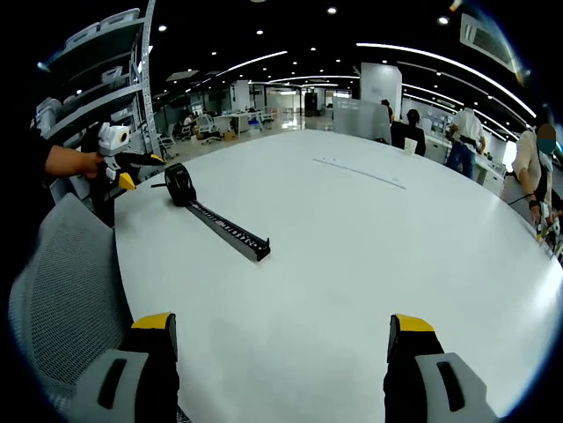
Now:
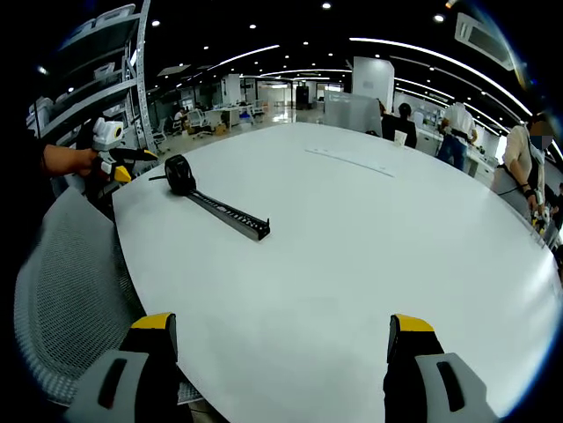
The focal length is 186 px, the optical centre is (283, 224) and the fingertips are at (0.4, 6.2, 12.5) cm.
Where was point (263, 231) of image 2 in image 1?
[262, 251]
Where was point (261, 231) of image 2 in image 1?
[260, 251]
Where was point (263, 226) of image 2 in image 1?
[263, 245]
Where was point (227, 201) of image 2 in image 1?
[226, 215]
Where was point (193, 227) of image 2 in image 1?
[191, 242]
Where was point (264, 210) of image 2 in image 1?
[265, 226]
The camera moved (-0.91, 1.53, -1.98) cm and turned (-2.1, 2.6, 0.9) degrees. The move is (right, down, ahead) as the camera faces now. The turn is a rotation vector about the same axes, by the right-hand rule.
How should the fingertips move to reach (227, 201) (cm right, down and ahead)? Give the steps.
In image 1: (226, 215)
Lens distortion: too large to triangulate
Depth ≈ 32.6 cm
Right of the camera ≈ -10.2 cm
Down from the camera ≈ -4.2 cm
From the fingertips = (right, down, depth) - fingertips = (-10.2, -4.2, 32.6) - (0.4, 6.2, 12.5) = (-10.6, -10.4, 20.1) cm
Between the fingers? no
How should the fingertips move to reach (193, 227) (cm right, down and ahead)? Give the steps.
In image 1: (191, 242)
Lens distortion: too large to triangulate
Depth ≈ 27.5 cm
Right of the camera ≈ -14.4 cm
Down from the camera ≈ 0.5 cm
From the fingertips = (right, down, depth) - fingertips = (-14.4, 0.5, 27.5) - (0.4, 6.2, 12.5) = (-14.8, -5.7, 15.0) cm
Between the fingers? no
